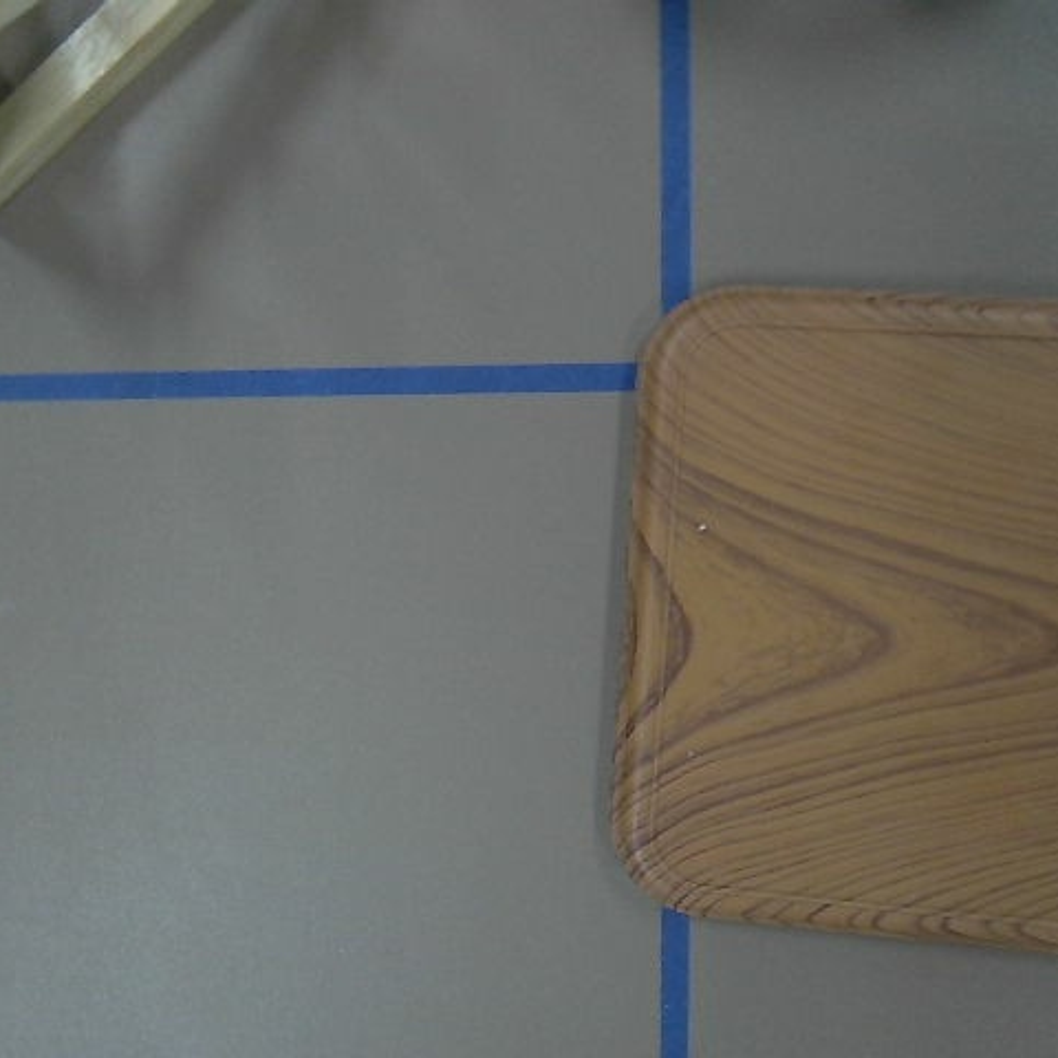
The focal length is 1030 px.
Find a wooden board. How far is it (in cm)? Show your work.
Location: (898, 726)
Edges: (893, 933), (921, 299)
Span in pixels = √((921 - 893)² + (933 - 299)²) = 635 px
Real span ≈ 21.1 cm
Distance = focal length × real span / span in pixels = 1030 × 21.1 / 635 = 34.2 cm
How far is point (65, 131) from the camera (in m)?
0.37
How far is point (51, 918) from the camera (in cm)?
39.0
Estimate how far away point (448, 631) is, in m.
0.37
